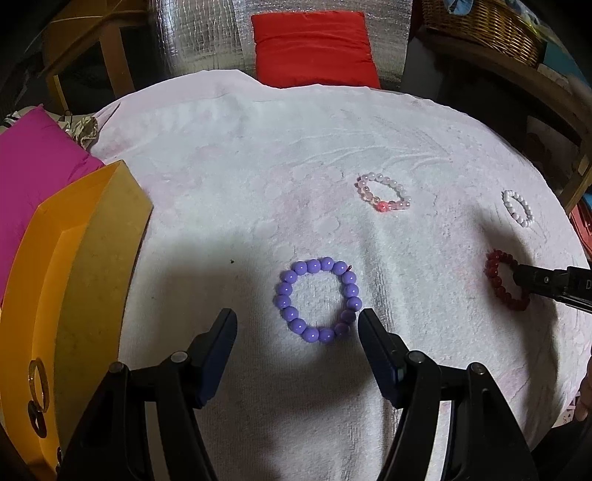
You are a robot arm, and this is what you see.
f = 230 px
Compare the depth of the spot at (x=178, y=143) and the spot at (x=146, y=225); which is closer to the camera? -> the spot at (x=146, y=225)
Guess how far the spot at (x=421, y=150) is from the lens. (in inches) -> approx. 9.6 in
Depth estimate for the spot at (x=419, y=172), please. (in inches) -> approx. 8.3 in
is the spot at (x=109, y=342) closer than 2 in to the camera -> no
